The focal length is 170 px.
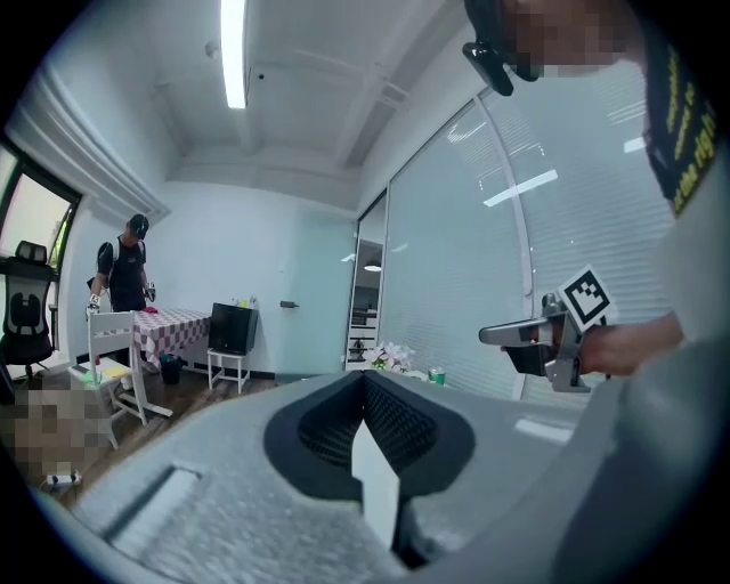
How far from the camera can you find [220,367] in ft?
5.737

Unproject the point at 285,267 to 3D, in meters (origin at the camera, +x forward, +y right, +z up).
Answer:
(2.153, -1.050, 0.272)

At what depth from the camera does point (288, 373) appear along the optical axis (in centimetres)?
206.0

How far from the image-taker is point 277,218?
2.153 m

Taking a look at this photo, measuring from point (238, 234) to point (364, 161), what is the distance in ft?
8.002

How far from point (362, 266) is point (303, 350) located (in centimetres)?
146.1

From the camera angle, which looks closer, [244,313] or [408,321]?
[408,321]

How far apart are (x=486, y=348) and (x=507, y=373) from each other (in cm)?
13.2

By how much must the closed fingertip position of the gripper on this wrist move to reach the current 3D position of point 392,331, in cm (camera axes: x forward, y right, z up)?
(117.0, 20.7, -28.0)

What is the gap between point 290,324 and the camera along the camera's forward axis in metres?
2.127

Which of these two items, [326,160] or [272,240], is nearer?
[272,240]

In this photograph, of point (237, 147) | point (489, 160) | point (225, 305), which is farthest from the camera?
point (237, 147)

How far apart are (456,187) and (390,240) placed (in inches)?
29.01

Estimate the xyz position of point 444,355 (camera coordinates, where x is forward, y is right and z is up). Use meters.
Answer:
(0.809, 0.411, -0.350)

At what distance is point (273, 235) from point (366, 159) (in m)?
2.096

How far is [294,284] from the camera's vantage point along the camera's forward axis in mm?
2186

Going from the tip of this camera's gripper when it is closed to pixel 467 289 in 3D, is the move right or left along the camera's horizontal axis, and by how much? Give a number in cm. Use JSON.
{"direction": "right", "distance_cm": 47.8}

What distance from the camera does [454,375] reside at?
725mm

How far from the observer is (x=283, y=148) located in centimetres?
226.4

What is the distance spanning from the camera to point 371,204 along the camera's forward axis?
83.54 inches

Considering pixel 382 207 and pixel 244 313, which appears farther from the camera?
pixel 382 207

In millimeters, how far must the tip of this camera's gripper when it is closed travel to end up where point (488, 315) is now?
725

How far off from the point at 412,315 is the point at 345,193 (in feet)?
7.913

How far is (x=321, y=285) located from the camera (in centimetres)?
231.7

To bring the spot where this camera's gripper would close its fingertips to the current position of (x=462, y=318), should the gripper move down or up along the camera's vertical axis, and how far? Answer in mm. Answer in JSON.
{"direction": "down", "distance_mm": 94}

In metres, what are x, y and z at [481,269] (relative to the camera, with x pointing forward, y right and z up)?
(0.682, 0.525, 0.081)

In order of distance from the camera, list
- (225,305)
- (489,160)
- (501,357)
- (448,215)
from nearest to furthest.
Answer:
(501,357) → (489,160) → (448,215) → (225,305)
